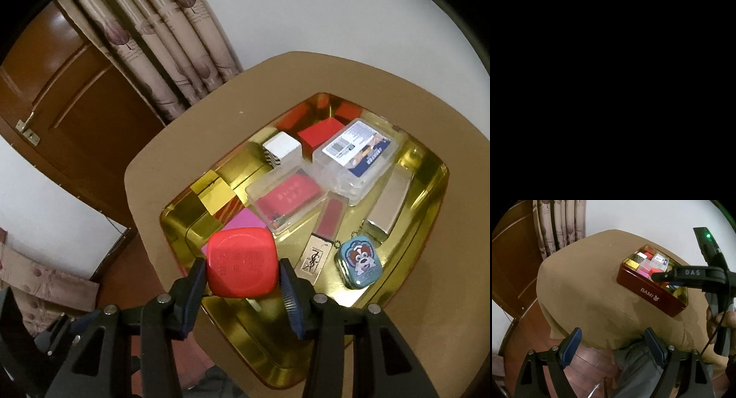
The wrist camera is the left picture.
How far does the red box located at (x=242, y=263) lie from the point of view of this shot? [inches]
4.7 in
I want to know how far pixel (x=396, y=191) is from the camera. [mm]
137 mm
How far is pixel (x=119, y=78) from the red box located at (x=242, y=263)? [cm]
77.9 cm
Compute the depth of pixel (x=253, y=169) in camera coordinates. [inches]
8.1 in
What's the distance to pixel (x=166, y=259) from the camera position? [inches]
8.3 in
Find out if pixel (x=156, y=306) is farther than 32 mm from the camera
Yes
